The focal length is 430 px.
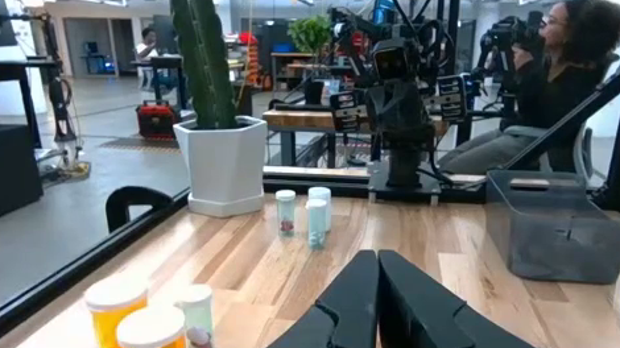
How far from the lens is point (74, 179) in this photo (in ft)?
12.800

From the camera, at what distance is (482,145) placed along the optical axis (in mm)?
754

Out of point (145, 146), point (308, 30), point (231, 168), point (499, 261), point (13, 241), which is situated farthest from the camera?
point (145, 146)

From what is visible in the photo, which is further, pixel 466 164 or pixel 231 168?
pixel 466 164

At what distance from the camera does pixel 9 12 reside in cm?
387.7

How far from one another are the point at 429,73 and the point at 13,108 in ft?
14.596

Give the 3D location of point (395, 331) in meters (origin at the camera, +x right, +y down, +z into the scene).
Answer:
(0.017, 0.031, 0.080)

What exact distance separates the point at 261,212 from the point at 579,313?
47.3 centimetres

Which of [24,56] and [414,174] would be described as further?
[24,56]

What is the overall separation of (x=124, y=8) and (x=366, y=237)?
5065 millimetres

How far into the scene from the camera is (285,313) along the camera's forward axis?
435 mm

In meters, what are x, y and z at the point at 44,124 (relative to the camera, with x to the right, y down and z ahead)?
(-2.618, -0.483, 4.449)

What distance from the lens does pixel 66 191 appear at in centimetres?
358.2

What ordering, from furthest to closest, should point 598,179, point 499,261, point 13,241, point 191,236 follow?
1. point 13,241
2. point 598,179
3. point 191,236
4. point 499,261

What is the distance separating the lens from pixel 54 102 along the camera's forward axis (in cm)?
414.5

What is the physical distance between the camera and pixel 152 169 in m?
4.198

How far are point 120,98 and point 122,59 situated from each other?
1.763ft

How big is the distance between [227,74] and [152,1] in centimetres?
469.1

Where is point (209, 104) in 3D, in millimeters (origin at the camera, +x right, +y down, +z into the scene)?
(-154, -106, 679)

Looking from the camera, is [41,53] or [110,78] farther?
[110,78]

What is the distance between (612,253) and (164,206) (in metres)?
0.622

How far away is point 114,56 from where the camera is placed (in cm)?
510.0

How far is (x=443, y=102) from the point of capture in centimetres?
58.1
